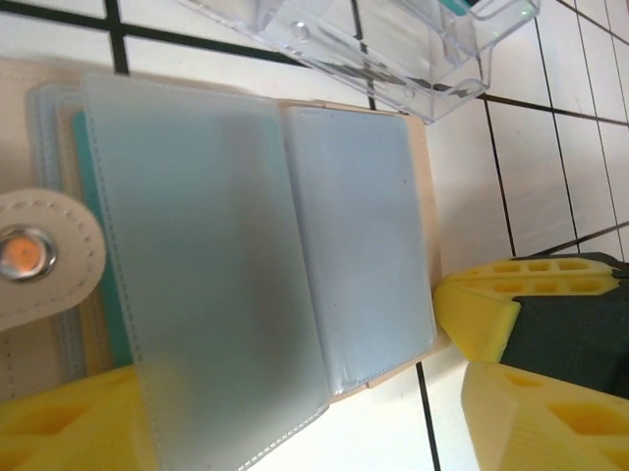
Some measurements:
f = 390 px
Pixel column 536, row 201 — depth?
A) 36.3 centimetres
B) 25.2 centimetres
B
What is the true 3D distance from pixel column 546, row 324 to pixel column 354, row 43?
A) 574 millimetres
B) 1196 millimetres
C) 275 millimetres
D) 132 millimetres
D
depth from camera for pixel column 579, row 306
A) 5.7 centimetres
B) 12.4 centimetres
B
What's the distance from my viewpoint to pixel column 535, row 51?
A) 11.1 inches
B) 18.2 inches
A
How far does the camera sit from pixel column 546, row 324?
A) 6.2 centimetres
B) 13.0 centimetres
B
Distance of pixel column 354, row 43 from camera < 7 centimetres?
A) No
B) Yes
A
